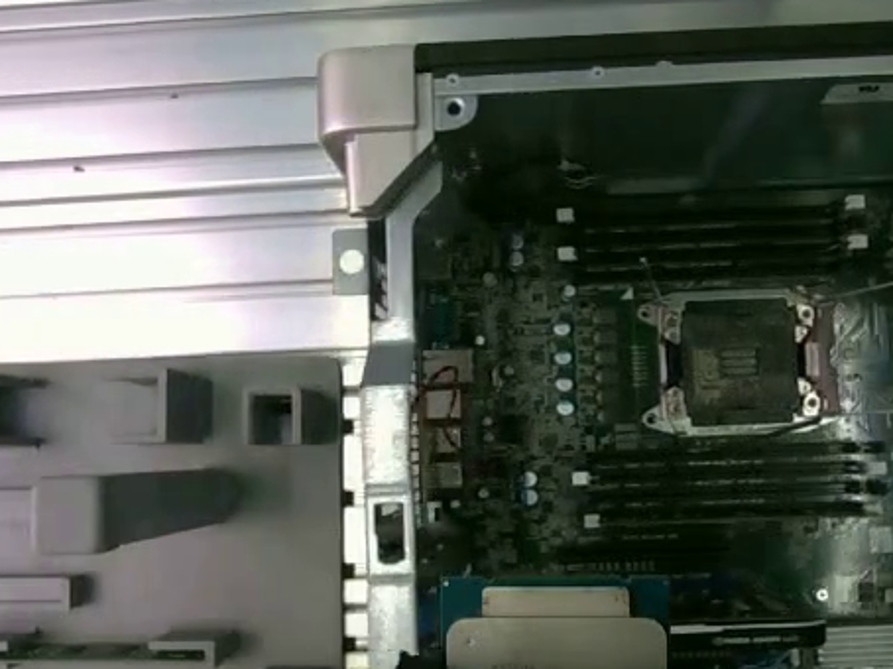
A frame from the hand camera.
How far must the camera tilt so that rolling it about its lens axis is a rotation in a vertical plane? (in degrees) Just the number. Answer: 78
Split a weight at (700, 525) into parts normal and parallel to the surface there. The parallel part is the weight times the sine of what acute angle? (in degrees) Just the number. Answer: 2
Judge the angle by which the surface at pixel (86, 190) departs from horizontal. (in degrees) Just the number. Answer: 0
